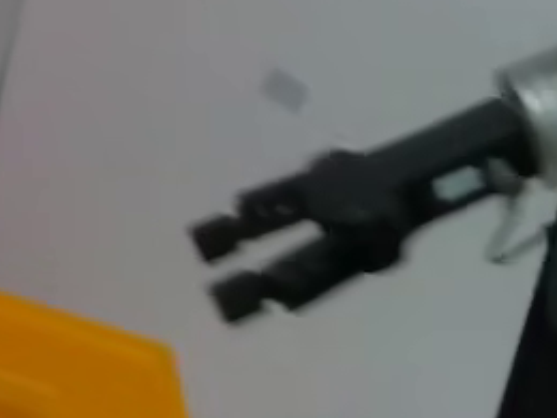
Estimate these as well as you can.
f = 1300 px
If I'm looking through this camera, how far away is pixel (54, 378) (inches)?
25.9in from the camera.
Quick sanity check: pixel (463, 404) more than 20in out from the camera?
yes
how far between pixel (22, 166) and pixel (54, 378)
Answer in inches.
My estimate is 12.4in.
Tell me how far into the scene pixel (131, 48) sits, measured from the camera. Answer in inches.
It's 36.4in away.
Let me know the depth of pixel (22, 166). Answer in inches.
I'd say 37.2in.
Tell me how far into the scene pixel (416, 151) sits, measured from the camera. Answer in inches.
25.7in, roughly.
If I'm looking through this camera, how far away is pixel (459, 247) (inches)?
34.7in or so.
